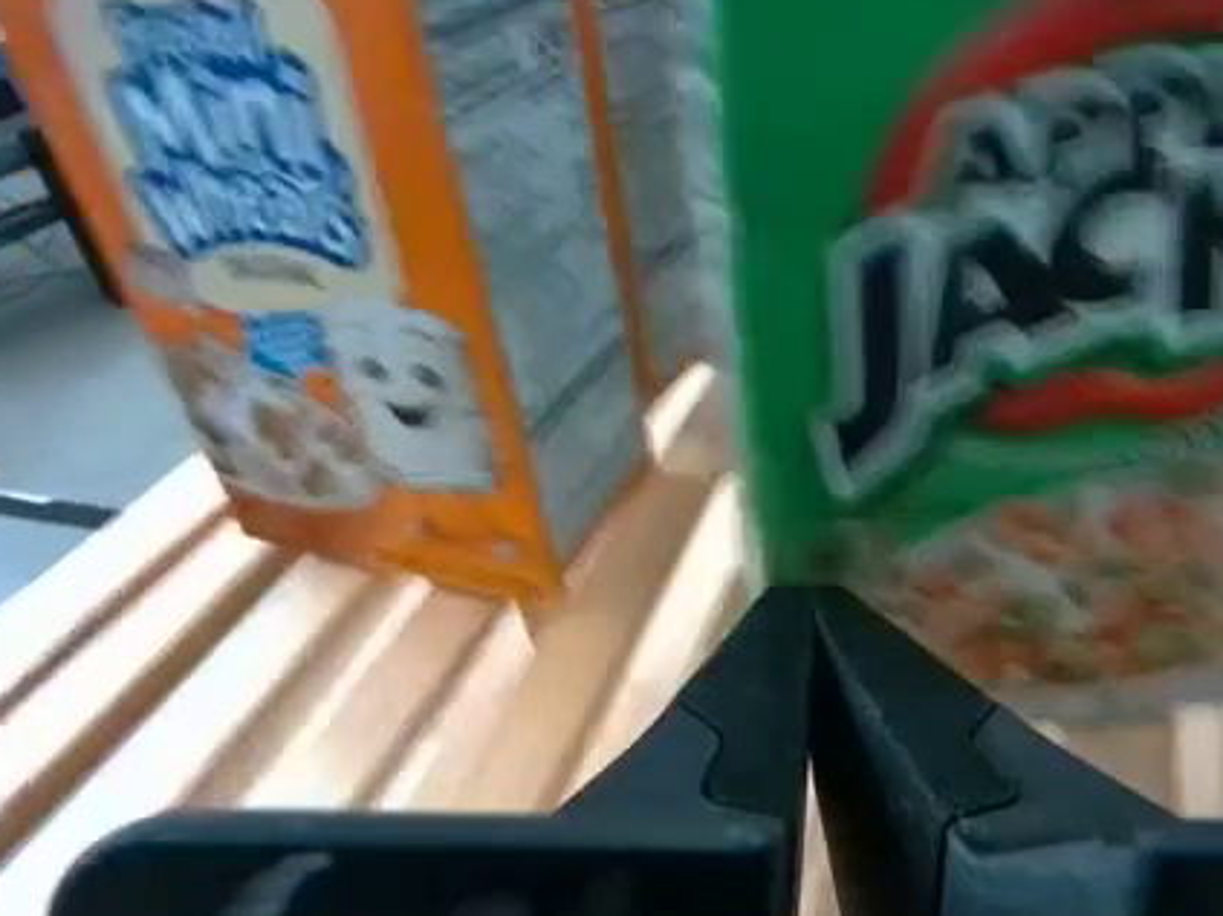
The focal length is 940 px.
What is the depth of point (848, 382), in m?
0.097
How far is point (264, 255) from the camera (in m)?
0.136
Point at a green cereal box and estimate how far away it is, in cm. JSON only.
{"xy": [1131, 169], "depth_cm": 8.5}
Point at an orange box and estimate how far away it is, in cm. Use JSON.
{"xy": [307, 99], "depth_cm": 11.8}
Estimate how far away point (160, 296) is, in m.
0.149
